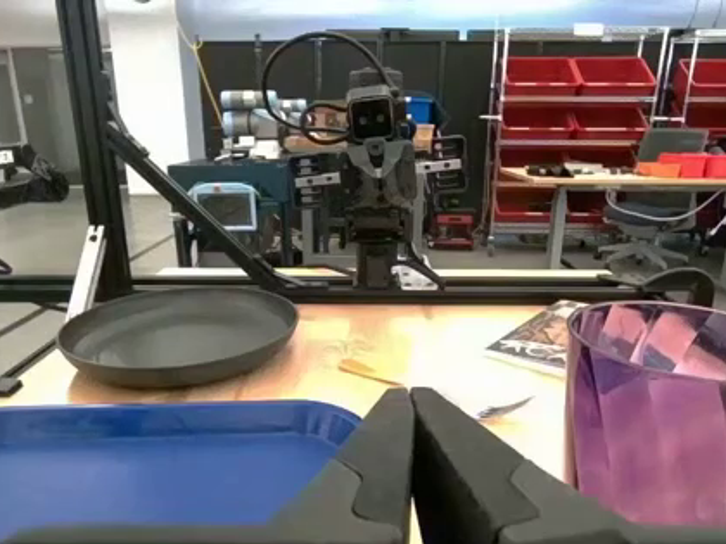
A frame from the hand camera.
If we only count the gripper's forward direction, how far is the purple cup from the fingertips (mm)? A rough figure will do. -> Around 72 millimeters to go.
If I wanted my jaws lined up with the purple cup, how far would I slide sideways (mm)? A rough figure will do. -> For the purple cup: 103 millimeters right.
